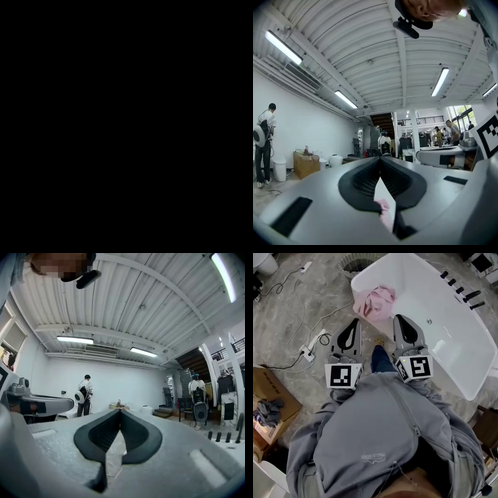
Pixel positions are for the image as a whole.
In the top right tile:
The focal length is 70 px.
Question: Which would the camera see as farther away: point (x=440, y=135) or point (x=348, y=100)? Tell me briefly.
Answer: Comparing point (x=440, y=135) with point (x=348, y=100), the object at greater depth is point (x=440, y=135).

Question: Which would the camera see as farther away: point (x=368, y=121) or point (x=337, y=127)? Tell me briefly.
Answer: Comparing point (x=368, y=121) with point (x=337, y=127), the object at greater depth is point (x=368, y=121).

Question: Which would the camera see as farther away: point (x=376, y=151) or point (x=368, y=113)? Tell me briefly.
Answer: Comparing point (x=376, y=151) with point (x=368, y=113), the object at greater depth is point (x=368, y=113).

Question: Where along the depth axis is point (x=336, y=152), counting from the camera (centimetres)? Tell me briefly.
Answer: From the lens, point (x=336, y=152) is about 318 centimeters away.

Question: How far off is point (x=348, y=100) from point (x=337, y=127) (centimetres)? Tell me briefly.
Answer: Point (x=348, y=100) lies at a distance from point (x=337, y=127) of about 173 centimeters.

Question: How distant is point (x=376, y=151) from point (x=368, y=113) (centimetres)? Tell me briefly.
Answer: Going straight from point (x=368, y=113) to point (x=376, y=151) covers 199 centimeters.

